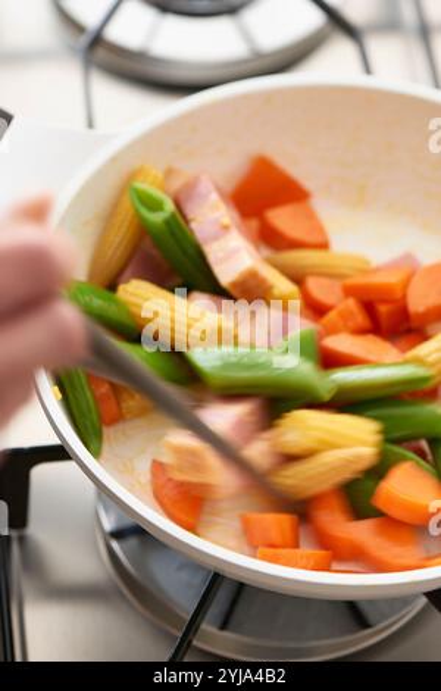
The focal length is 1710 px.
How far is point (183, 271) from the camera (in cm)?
74.3
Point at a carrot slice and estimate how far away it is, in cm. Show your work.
Location: (357, 350)
Opposite edges: (321, 347), (402, 353)
Size in the image = √((402 − 321)² + (353 − 347)²) = 81 px
Actual size ≈ 3.4 cm
Distance from the camera = focal length × actual size / size in the image = 1710 × 3.4 / 81 = 71.8 cm
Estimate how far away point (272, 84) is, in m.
0.763
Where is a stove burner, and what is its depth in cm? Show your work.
Location: (235, 604)
Opposite edges: (106, 560), (385, 637)
Size in the image = √((385 − 106)² + (637 − 560)²) = 289 px
Actual size ≈ 11.9 cm
Distance from the camera = focal length × actual size / size in the image = 1710 × 11.9 / 289 = 70.4 cm
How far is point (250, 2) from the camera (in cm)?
84.7
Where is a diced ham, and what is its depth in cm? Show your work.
Location: (224, 240)
Opposite edges: (188, 181), (262, 297)
Size in the image = √((262 − 188)² + (297 − 181)²) = 138 px
Actual size ≈ 5.9 cm
Distance from the camera = focal length × actual size / size in the image = 1710 × 5.9 / 138 = 73.1 cm
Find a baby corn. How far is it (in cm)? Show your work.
Location: (121, 231)
Opposite edges: (97, 284), (149, 166)
Size in the image = √((149 − 97)² + (284 − 166)²) = 129 px
Actual size ≈ 5.6 cm
Distance from the camera = focal length × actual size / size in the image = 1710 × 5.6 / 129 = 74.2 cm
